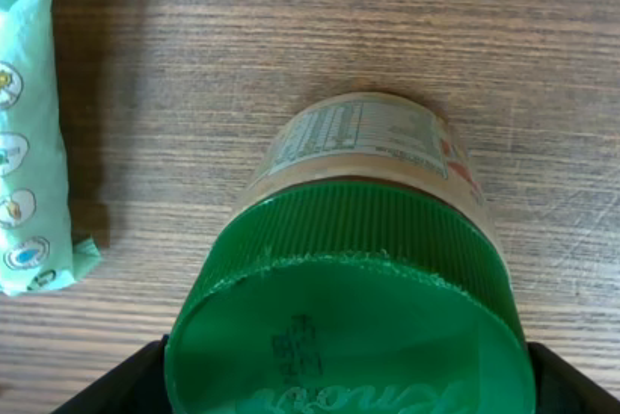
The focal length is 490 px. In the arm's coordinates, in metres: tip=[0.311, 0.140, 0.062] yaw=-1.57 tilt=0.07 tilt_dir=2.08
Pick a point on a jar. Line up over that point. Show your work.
Jar: pixel (346, 355)
Spot straight below the gripper: (345, 365)
Gap right in the picture ≈ 0.000 m
Gap up in the picture ≈ 0.014 m
Picture right, in the arm's axes = (cos(yaw), sin(yaw)) = (cos(-1.57), sin(-1.57)) = (0.001, -1.000)
Picture up, in the arm's axes = (-sin(yaw), cos(yaw)) = (1.000, 0.001)
Move = gap right * picture right + gap up * picture up = 0.000 * (0.001, -1.000) + 0.014 * (1.000, 0.001) = (0.014, 0.000) m
Target = tip + move = (0.311, 0.140) + (0.014, 0.000) = (0.325, 0.140) m
Distance to move = sqrt(0.014^2 + 0.000^2) = 0.014 m
Lined up to begin with (within 0.02 m)? 0.014 < 0.02, so yes
